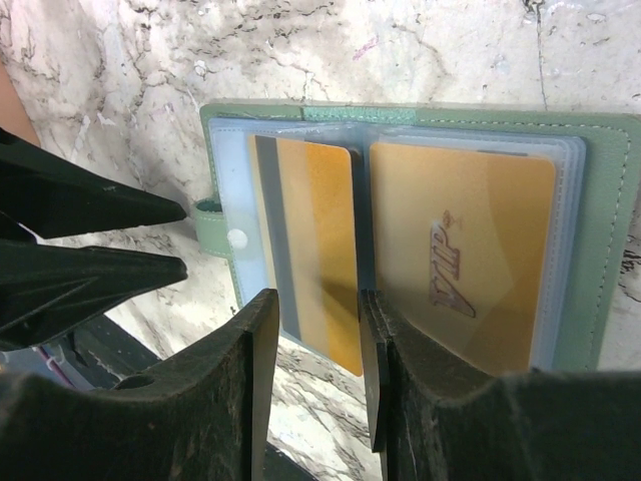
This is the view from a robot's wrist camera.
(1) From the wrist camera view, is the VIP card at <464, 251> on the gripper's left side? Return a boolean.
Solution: False
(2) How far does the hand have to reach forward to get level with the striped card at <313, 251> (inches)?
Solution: 0.7 inches.
